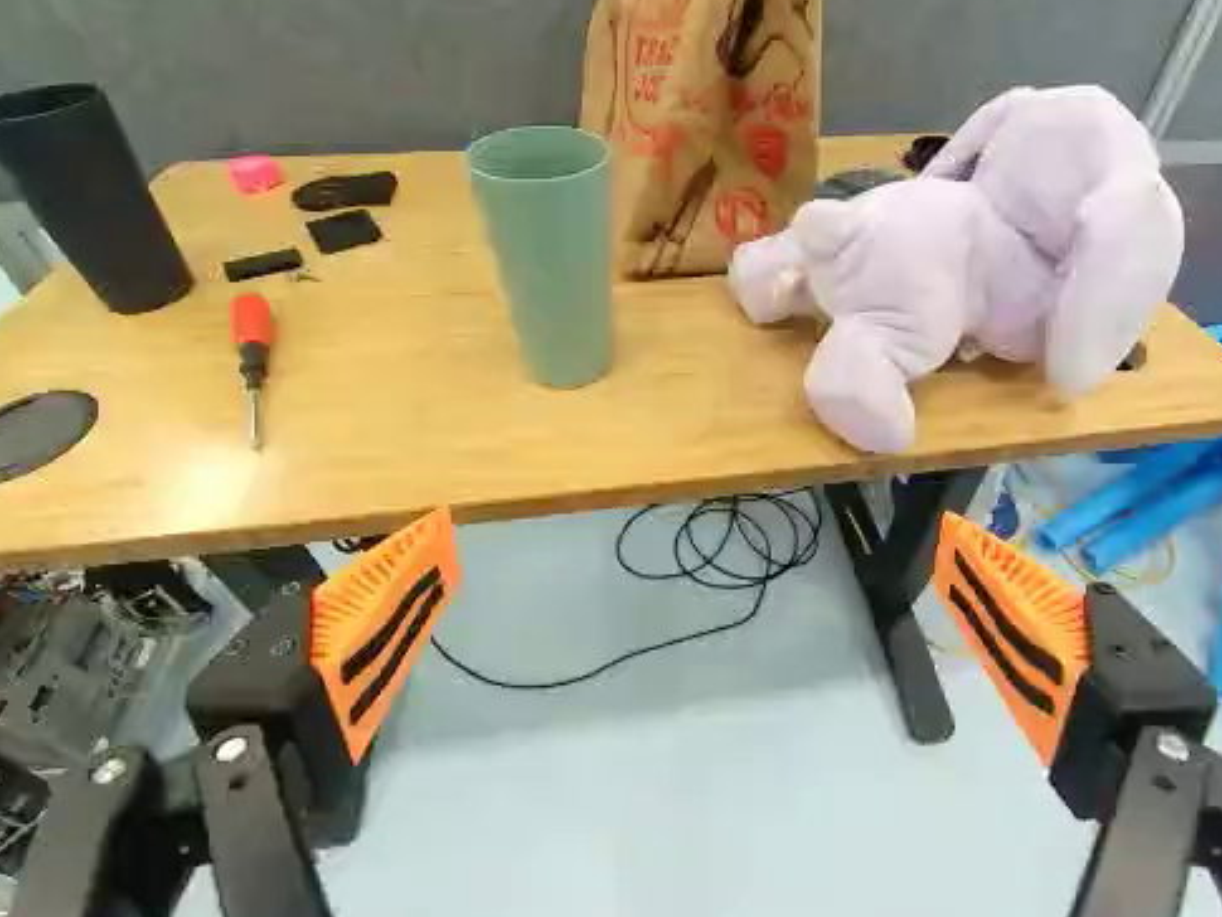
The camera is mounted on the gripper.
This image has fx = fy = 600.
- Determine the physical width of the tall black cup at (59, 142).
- about 8.5cm
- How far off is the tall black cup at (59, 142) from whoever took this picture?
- about 42.8cm
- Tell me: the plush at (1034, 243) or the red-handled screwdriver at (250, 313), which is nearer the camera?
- the plush
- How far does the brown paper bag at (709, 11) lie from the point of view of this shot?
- about 44.0cm
